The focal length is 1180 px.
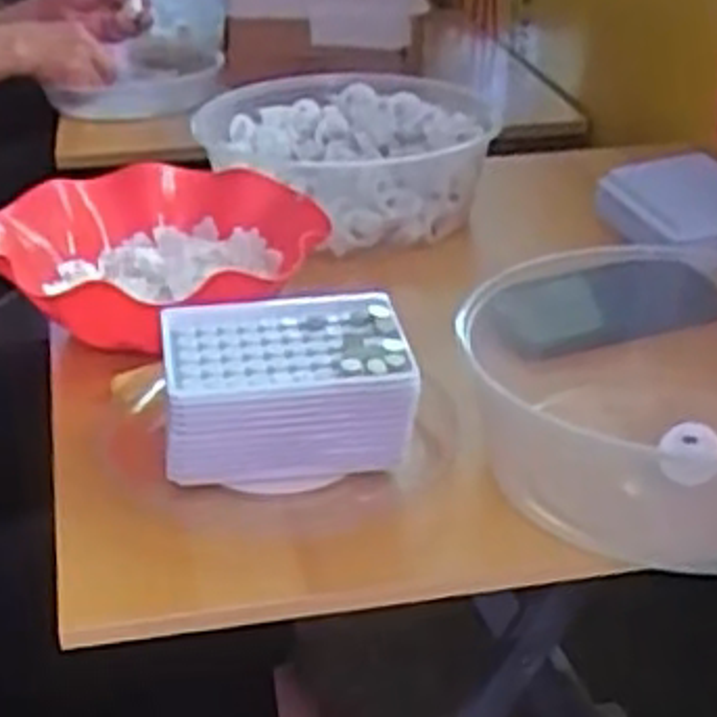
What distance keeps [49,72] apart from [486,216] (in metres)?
0.722

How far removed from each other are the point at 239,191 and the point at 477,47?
151.7cm

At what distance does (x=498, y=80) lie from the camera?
2.061 m

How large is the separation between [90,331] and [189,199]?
0.248 m

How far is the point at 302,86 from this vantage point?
3.841ft

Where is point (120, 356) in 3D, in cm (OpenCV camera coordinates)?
(-16.2, 0.0, 79.6)

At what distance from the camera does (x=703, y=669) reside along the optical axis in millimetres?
1196

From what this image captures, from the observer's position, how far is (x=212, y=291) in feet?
2.475

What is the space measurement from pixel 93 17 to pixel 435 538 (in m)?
1.449

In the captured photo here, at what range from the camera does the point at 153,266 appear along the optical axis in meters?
0.910

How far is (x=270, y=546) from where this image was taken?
1.923ft

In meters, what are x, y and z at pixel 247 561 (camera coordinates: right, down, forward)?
(-0.056, 0.102, 0.583)

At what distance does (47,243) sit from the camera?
3.070 feet

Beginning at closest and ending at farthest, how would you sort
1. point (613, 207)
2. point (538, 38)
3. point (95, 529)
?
point (95, 529)
point (613, 207)
point (538, 38)

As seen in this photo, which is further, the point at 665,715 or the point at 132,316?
the point at 665,715

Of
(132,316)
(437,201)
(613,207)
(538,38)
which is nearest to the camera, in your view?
(132,316)

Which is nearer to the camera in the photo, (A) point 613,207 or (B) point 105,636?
(B) point 105,636

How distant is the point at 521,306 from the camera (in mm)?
890

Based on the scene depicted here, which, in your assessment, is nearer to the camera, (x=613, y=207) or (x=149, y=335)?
(x=149, y=335)

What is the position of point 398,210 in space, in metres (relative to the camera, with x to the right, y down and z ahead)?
(0.032, -0.120, 1.007)

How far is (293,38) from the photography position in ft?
5.535

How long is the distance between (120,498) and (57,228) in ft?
1.217

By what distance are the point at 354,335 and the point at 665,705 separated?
0.722 metres
